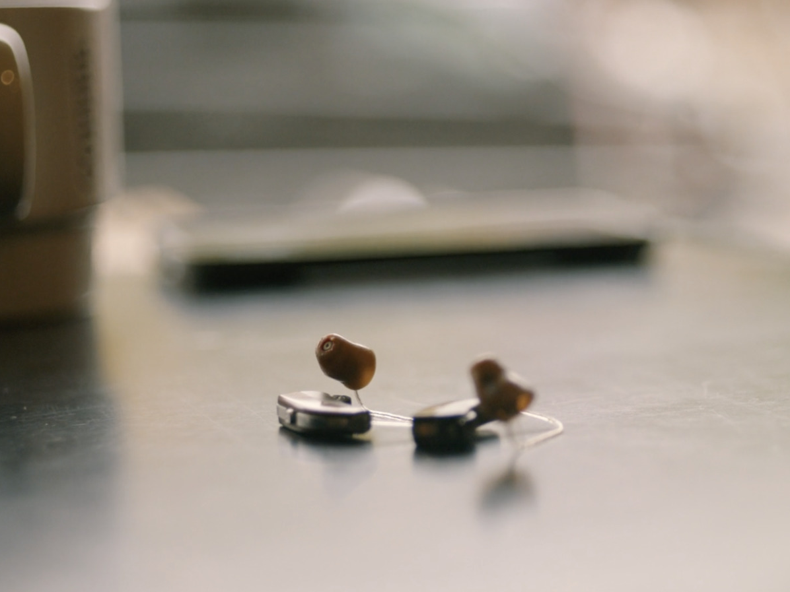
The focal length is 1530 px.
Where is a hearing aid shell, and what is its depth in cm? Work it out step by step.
Location: (322, 414)
Opposite edges: (278, 407), (371, 421)
Size in the image = sqrt((371 - 278)^2 + (421 - 407)^2) = 94 px
True size: about 1.9 cm
Depth = focal length * true size / size in the image = 1530 * 1.9 / 94 = 30.9 cm
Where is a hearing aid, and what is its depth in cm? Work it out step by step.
Location: (475, 410)
Opposite edges: (417, 444), (521, 378)
Size in the image = sqrt((521 - 417)^2 + (444 - 378)^2) = 123 px
True size: about 2.5 cm
Depth = focal length * true size / size in the image = 1530 * 2.5 / 123 = 31.1 cm
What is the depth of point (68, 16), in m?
0.434
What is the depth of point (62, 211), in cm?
44.1
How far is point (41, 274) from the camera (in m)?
0.454
